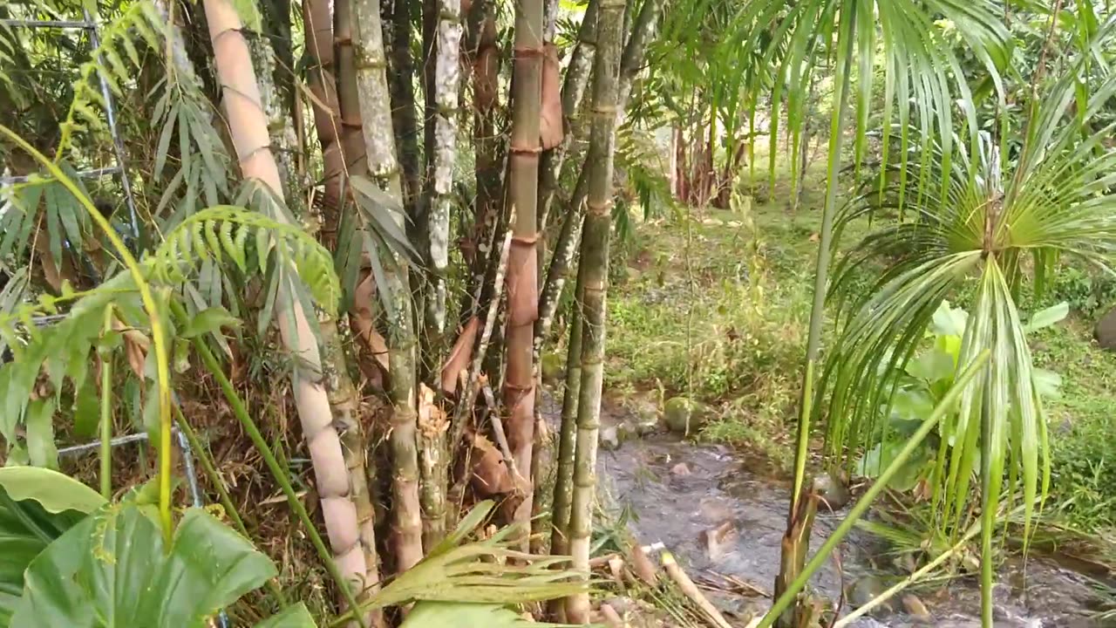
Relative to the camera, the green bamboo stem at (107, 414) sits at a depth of 8.1 feet.
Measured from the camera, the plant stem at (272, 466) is 8.8 feet away.
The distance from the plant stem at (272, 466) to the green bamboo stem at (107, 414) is 1.4 feet.
